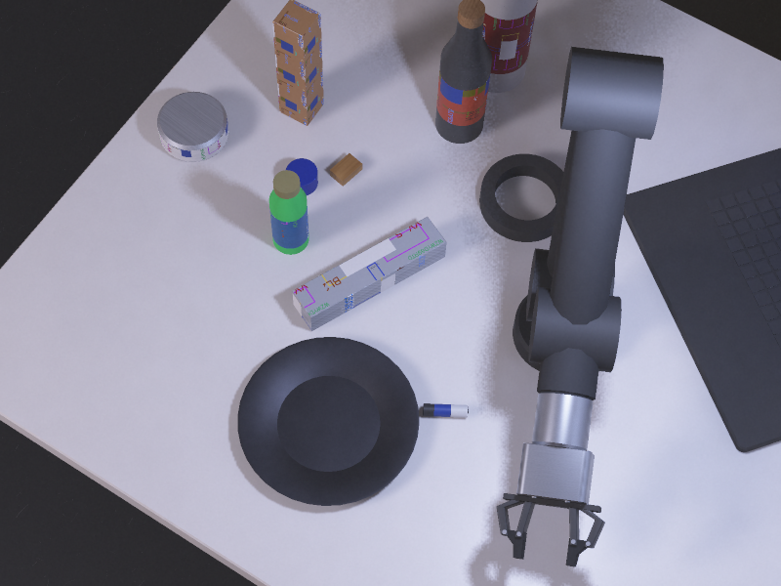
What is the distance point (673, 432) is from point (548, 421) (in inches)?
8.90

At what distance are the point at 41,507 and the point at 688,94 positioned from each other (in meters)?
1.353

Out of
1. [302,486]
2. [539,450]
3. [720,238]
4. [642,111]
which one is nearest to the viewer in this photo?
[642,111]

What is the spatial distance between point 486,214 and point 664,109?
0.282m

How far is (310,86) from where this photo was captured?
1.830 meters

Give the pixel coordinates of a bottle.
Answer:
(464, 77)

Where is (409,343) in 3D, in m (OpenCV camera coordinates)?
(0.022, 0.058, 1.759)

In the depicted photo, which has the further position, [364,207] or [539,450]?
[364,207]

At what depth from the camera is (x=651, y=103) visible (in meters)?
1.415

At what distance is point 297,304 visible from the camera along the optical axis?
1.758 metres

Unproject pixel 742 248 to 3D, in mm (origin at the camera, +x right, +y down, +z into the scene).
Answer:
(418, -53, 1809)

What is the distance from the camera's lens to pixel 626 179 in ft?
4.866

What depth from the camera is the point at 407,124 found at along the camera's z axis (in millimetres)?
1894

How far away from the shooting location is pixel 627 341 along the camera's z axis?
1765 millimetres

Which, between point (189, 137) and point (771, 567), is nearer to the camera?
point (771, 567)

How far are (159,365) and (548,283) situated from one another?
0.457m

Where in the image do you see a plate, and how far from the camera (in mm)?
(328, 421), 1709 mm

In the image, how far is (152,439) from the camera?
1.699m

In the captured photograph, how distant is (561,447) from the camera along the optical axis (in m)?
1.550
